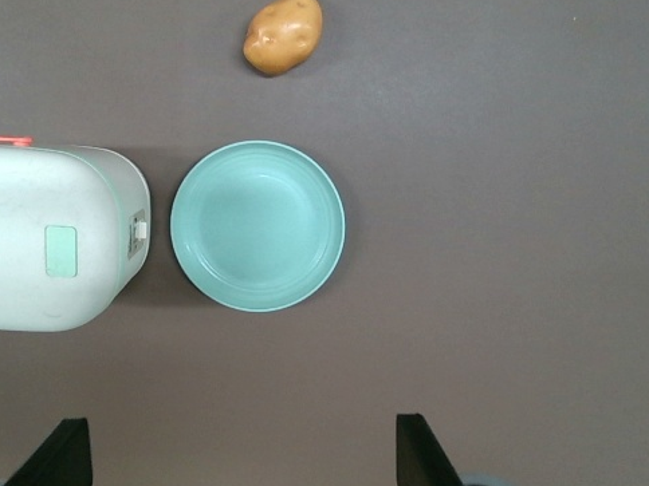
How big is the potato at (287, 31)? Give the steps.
Actual size ~ 9.0 cm
Endpoints: (247, 58), (321, 9)
Size in the image = sqrt((321 - 247)**2 + (58 - 9)**2) = 89 px
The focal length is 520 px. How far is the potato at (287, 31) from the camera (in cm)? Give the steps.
Depth = focal length * actual size / size in the image = 520 * 9.0 / 89 = 52.6 cm
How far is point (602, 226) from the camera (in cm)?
60.6
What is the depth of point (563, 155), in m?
0.591
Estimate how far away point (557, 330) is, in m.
0.631
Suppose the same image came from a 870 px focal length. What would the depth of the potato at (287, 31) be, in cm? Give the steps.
Depth = focal length * actual size / size in the image = 870 * 9.0 / 89 = 88.0 cm
